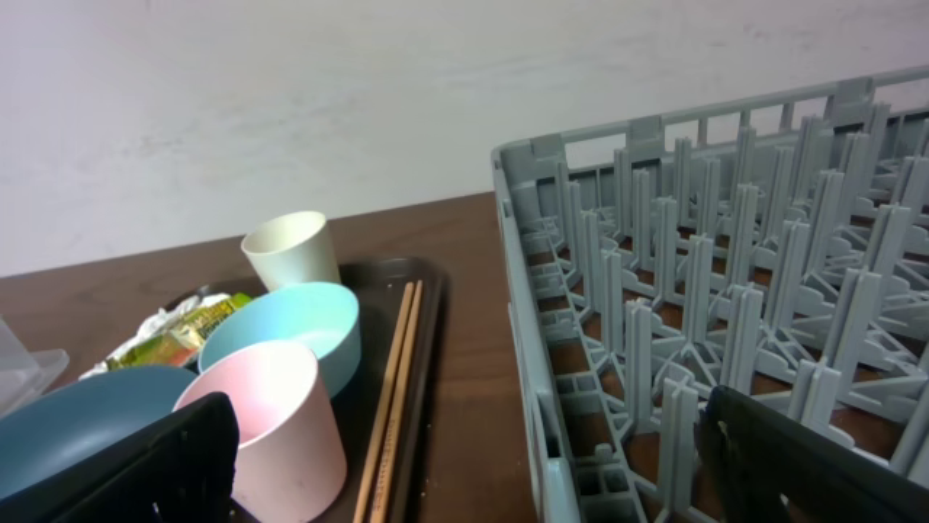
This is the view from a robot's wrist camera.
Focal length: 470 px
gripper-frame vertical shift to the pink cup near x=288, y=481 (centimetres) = 12.3 down
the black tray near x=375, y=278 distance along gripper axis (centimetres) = 35.4
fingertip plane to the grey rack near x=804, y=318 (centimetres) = 19.5
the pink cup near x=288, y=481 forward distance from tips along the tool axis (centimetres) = 9.1
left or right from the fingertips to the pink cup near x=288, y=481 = left
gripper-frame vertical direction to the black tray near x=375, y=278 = down
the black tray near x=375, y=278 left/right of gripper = left
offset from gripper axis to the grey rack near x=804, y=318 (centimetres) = 22.7 to the right, 9.3 down
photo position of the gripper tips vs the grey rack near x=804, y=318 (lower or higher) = lower
